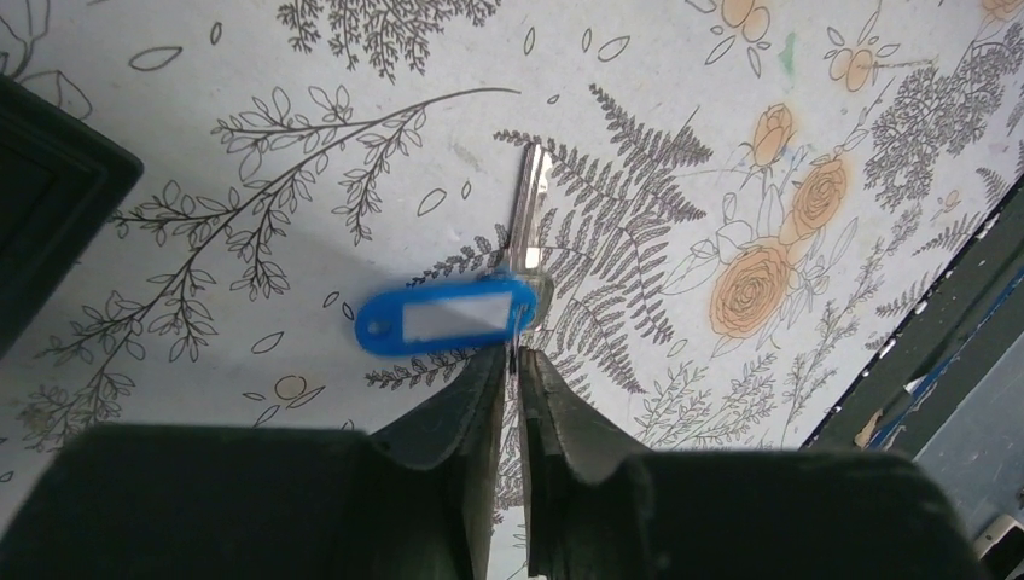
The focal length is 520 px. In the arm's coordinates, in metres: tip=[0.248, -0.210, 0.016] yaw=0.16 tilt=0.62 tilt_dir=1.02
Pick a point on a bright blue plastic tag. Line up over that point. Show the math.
Bright blue plastic tag: at (428, 319)
Where the gripper would land: (503, 357)
Error right in the picture: about -0.022 m
Error up in the picture: about 0.017 m
Picture right, in the arm's axes = (cos(yaw), sin(yaw)) = (cos(0.16), sin(0.16)) = (0.987, 0.159)
Picture up, in the arm's axes = (-sin(yaw), cos(yaw)) = (-0.159, 0.987)
Move = error right * picture right + error up * picture up = -0.022 * (0.987, 0.159) + 0.017 * (-0.159, 0.987) = (-0.024, 0.013) m
Goal = tip + move = (0.248, -0.210) + (-0.024, 0.013) = (0.224, -0.197) m
Length of the move = sqrt((-0.024)^2 + 0.013^2) = 0.027 m
Already lined up (within 0.02 m)? 0.027 >= 0.02, so no
